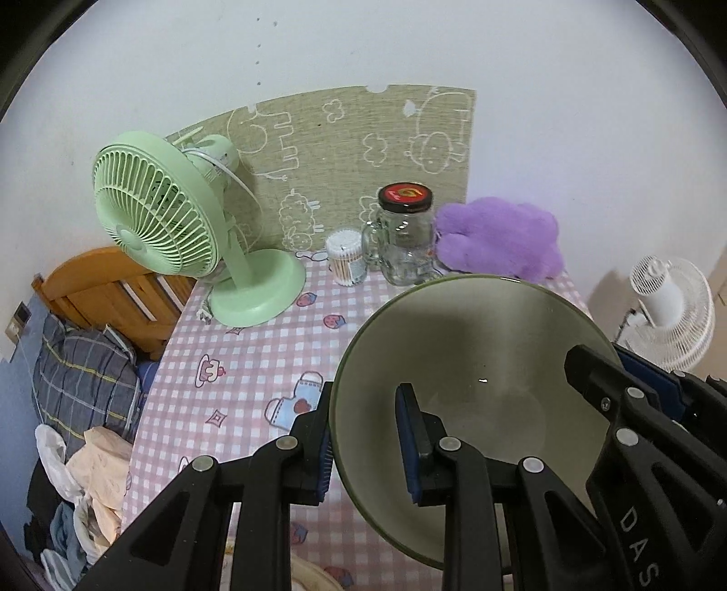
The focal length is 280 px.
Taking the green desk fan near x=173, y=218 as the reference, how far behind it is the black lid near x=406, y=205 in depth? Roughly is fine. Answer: 11 cm.
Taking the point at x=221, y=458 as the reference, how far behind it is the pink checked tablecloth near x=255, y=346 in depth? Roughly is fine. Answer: 10 cm.
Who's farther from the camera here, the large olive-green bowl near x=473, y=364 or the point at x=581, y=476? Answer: The large olive-green bowl near x=473, y=364.
